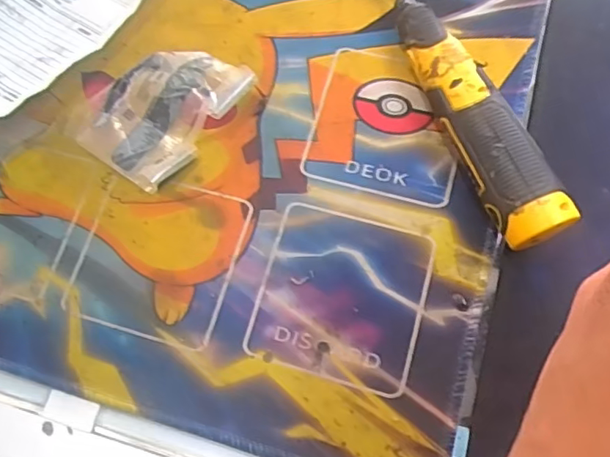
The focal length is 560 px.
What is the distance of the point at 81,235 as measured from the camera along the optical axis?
0.904ft

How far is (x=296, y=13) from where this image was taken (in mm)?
308

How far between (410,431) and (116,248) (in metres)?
0.16

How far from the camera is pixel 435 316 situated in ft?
0.82

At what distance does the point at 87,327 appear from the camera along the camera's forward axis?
10.23 inches

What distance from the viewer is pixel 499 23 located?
29.8 centimetres

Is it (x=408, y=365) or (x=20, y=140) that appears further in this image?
(x=20, y=140)

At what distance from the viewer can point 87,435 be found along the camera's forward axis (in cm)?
24.7

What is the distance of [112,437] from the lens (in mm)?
246

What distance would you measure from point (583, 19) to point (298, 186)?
17.6cm

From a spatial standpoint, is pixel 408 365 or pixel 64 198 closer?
pixel 408 365

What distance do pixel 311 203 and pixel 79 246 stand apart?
0.12 meters

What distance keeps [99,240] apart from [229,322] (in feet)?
0.26

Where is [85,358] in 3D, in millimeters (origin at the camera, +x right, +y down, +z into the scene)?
(-101, 60, 257)

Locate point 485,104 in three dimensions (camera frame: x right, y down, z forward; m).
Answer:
(0.082, -0.057, 0.254)

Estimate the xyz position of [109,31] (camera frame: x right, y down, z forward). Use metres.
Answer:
(-0.107, -0.107, 0.305)

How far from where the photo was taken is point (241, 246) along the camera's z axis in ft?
0.88

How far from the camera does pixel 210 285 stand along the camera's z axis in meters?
0.26

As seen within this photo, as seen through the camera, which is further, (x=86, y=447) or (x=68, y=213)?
(x=68, y=213)

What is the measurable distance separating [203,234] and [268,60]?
0.10m

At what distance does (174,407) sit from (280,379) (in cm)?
4.8
